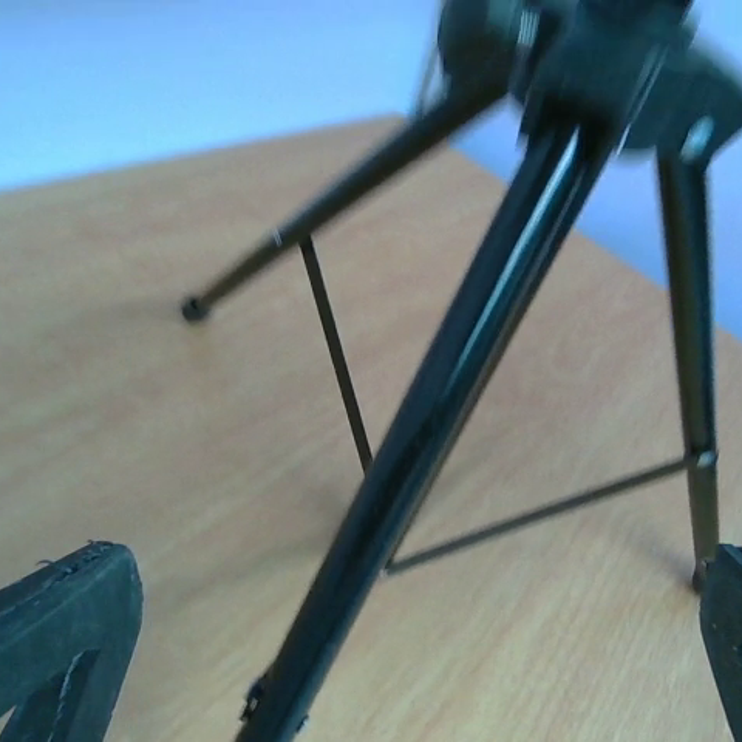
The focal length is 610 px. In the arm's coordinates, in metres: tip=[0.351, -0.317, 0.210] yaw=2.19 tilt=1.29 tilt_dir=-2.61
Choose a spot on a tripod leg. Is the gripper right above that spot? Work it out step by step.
Tripod leg: at (438, 402)
Going straight down, the gripper lands: below the picture
Offset right in the picture ≈ 0.006 m
Offset up in the picture ≈ 0.050 m
Picture right, in the arm's axes = (cos(yaw), sin(yaw)) = (cos(2.19), sin(2.19)) = (-0.580, 0.814)
Picture up, in the arm's axes = (-sin(yaw), cos(yaw)) = (-0.814, -0.580)
Move = offset right × picture right + offset up × picture up = 0.006 × (-0.580, 0.814) + 0.050 × (-0.814, -0.580) = (-0.044, -0.024) m
New position = tip + move = (0.351, -0.317) + (-0.044, -0.024) = (0.307, -0.341) m
Length of the move = √((-0.044)² + (-0.024)²) = 0.050 m
Lined up (within 0.02 m)? 0.050 ≥ 0.02, so no
